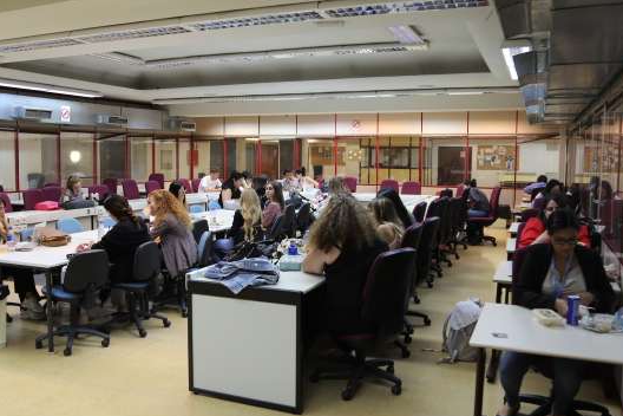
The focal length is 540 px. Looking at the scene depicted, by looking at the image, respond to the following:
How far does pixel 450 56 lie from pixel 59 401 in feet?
22.8

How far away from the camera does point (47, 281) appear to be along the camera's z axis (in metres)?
4.44

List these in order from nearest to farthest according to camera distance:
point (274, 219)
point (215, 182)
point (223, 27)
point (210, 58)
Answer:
point (223, 27) → point (274, 219) → point (210, 58) → point (215, 182)

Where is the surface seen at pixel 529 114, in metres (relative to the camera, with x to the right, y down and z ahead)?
(3.74, -1.62, 9.46)

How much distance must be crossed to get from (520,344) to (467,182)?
10095 mm

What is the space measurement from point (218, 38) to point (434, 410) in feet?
13.2

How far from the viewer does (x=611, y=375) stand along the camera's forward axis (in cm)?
368

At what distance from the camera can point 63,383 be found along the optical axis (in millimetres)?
3824

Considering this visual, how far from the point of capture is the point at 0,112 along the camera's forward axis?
9.65 metres

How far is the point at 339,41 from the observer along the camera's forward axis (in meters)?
7.11

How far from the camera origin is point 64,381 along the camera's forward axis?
386cm

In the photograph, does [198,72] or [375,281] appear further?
[198,72]

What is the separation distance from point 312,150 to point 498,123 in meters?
4.75

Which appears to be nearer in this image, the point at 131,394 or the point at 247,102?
the point at 131,394

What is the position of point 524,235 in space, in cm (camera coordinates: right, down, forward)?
(186, 24, 485)

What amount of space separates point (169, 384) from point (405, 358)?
5.97ft

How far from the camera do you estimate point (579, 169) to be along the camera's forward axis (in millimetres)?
8258

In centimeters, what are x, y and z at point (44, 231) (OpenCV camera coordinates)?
(-261, 22, 523)

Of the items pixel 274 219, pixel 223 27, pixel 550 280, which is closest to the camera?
pixel 550 280

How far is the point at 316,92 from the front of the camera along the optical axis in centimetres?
1065

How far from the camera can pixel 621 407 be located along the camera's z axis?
3.63 meters

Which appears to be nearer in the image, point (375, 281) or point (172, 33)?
point (375, 281)

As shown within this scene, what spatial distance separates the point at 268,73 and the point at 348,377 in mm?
6788
